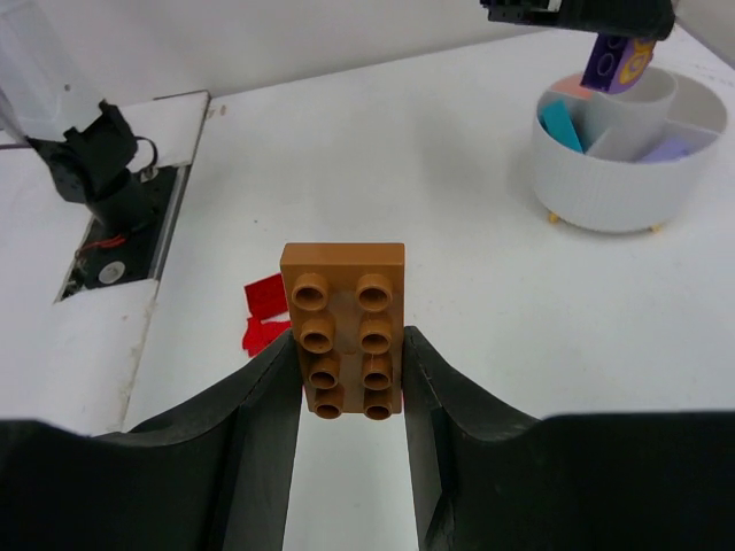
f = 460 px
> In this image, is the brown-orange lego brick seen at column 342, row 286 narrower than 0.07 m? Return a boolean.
True
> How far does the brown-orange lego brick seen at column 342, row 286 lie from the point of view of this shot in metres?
Approximately 0.118 m.
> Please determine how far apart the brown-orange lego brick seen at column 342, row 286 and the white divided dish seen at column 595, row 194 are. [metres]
Roughly 0.335 m.
